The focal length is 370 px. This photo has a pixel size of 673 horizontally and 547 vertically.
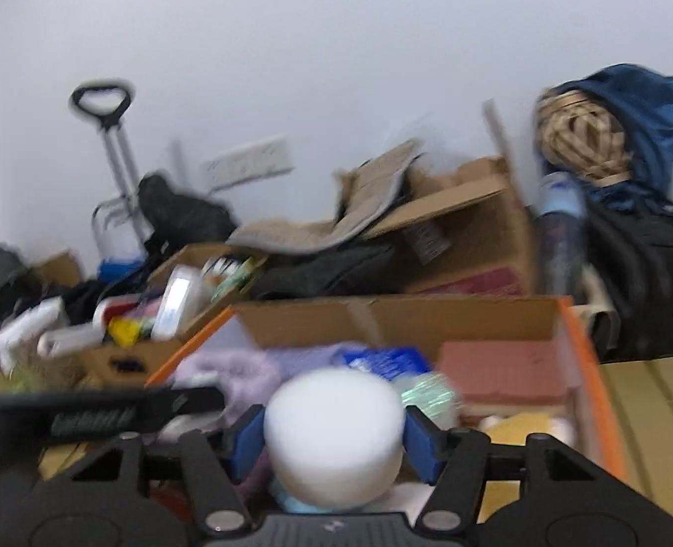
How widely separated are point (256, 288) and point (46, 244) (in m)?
1.325

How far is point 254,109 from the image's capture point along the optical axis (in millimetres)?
827

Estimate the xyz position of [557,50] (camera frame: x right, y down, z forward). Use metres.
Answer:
(0.476, -0.513, 0.591)

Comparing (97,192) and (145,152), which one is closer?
(145,152)

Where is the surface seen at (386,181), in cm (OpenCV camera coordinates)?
(7.1, -13.2, 51.1)

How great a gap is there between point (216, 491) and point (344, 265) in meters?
0.325

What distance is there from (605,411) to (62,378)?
0.624 m

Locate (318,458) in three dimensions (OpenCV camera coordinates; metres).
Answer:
(-0.006, 0.058, 0.107)

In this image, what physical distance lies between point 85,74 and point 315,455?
131.7 centimetres

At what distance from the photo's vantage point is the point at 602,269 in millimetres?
345

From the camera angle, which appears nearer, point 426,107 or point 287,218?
point 426,107

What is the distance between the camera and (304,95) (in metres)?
0.788

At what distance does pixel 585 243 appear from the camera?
383 mm

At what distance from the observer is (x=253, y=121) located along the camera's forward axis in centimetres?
84.1

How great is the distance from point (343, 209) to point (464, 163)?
0.311 metres

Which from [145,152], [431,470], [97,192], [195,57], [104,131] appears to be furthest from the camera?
[97,192]

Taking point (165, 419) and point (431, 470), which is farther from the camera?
point (165, 419)

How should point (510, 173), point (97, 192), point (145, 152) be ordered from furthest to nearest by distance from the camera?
point (97, 192) → point (145, 152) → point (510, 173)

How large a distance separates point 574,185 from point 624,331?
235 millimetres

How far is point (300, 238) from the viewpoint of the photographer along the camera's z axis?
1.548ft

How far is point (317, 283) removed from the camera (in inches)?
15.23

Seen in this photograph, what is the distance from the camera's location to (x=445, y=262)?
0.467 m

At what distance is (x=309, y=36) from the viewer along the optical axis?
72.4 cm
